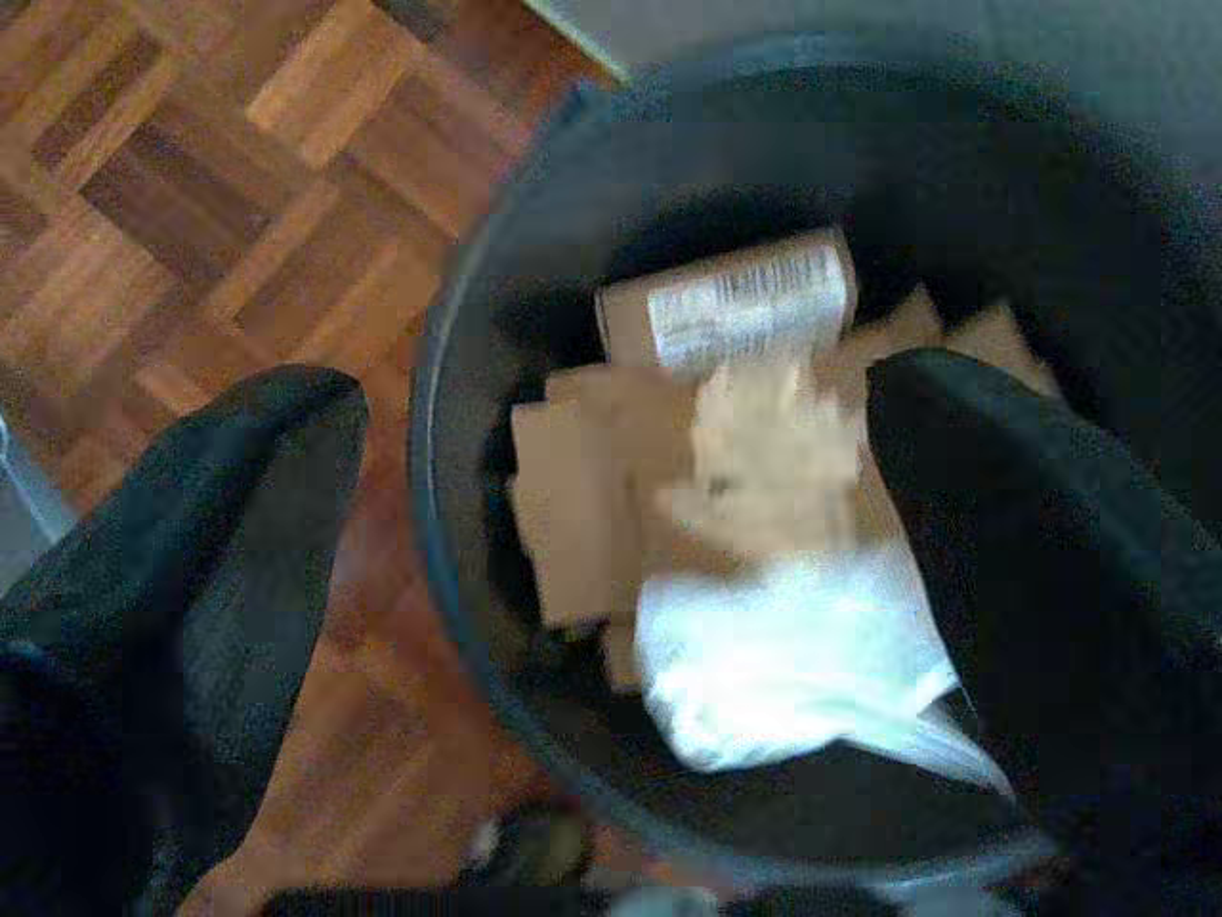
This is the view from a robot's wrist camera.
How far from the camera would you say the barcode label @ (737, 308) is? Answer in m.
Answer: 0.350
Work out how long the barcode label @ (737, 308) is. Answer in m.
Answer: 0.090
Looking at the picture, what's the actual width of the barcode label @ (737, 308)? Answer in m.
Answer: 0.040
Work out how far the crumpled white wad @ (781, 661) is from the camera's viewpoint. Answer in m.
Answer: 0.296
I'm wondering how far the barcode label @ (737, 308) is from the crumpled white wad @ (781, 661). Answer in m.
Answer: 0.157
